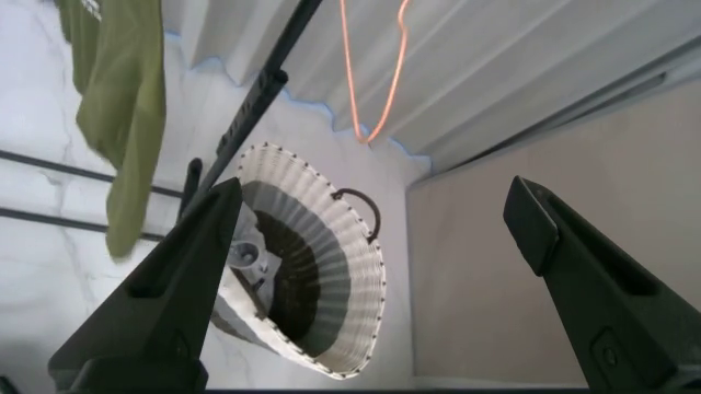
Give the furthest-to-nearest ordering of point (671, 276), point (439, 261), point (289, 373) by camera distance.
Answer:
point (439, 261) → point (289, 373) → point (671, 276)

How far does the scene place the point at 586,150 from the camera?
107.2 centimetres

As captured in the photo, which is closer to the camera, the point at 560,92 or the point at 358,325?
the point at 358,325

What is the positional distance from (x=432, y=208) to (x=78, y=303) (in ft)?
3.972

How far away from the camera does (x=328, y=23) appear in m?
1.114

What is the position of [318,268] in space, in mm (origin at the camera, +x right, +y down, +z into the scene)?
(-88, 214, 1047)

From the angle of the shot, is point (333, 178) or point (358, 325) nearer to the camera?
point (358, 325)

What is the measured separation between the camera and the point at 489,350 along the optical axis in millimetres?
1118

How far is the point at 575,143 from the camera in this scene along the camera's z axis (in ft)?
3.624

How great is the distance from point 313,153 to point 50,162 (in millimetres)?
814

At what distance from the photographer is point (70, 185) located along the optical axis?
92.3 centimetres

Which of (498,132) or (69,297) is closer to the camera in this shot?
(69,297)

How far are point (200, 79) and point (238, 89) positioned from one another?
0.130 meters

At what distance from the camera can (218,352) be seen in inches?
39.17

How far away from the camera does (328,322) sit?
93.8 centimetres

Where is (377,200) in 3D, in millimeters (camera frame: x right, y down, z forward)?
(125, 21, 1519)

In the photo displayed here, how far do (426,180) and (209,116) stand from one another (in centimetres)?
91.2

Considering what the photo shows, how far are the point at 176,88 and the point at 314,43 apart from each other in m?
0.484

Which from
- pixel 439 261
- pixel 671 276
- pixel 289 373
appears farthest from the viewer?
pixel 439 261

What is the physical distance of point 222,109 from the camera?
1.247 m

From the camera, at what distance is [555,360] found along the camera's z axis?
3.164 feet

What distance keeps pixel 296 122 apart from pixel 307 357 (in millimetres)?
963

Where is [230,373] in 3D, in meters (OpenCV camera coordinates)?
(-0.332, 0.504, 0.996)
